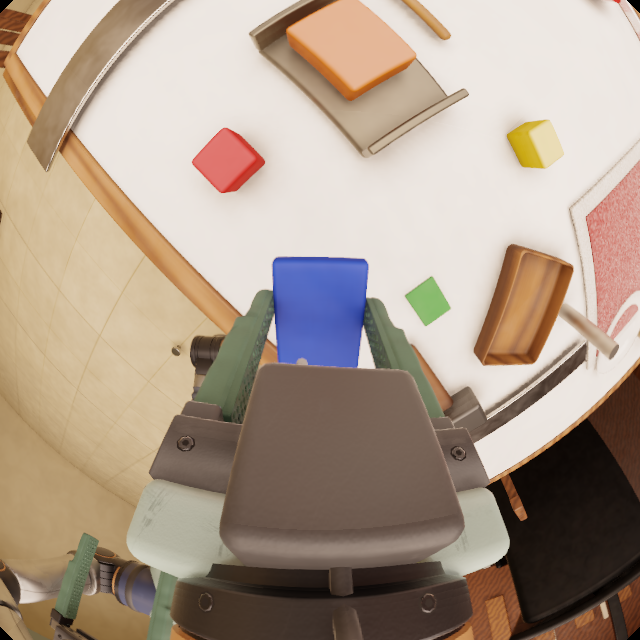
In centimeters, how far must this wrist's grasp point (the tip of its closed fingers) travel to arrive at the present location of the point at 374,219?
16.5

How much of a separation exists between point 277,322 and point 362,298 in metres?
0.053

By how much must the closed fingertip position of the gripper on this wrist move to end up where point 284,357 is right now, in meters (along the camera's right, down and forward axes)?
(-0.023, 0.034, 0.006)

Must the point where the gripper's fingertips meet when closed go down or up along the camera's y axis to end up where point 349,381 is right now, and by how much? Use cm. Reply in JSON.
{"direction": "down", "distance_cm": 2.0}

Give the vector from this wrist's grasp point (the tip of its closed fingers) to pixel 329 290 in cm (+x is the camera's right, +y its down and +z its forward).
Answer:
(0.6, -0.7, -1.7)

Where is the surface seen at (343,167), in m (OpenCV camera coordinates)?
(0.025, -0.163, 0.254)

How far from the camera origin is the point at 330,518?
25 mm

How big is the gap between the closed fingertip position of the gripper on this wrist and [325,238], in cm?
15.0

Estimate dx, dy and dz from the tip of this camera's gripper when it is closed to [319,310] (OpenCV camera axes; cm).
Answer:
(0.0, 0.4, -1.1)

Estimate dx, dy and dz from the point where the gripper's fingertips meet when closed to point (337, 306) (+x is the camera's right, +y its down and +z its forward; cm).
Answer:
(1.1, 0.1, -1.2)

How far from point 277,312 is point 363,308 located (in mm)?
51

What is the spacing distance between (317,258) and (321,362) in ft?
0.226

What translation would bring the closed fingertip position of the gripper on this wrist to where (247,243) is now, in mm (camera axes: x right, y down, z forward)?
(-84, -80, 126)

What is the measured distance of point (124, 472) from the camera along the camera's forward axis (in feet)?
7.526

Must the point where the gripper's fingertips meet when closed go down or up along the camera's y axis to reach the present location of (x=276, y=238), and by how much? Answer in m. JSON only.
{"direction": "up", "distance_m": 0.084}

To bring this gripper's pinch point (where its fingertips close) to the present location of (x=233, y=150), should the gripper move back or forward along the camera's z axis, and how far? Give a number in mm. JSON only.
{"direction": "forward", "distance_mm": 33}

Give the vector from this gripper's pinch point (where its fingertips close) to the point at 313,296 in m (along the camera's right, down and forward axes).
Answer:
(-0.003, -0.004, -0.015)

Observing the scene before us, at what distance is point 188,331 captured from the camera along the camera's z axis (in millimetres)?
1290

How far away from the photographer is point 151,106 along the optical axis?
7.93 inches

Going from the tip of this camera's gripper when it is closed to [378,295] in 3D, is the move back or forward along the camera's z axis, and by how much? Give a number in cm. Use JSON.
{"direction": "forward", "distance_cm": 15.9}
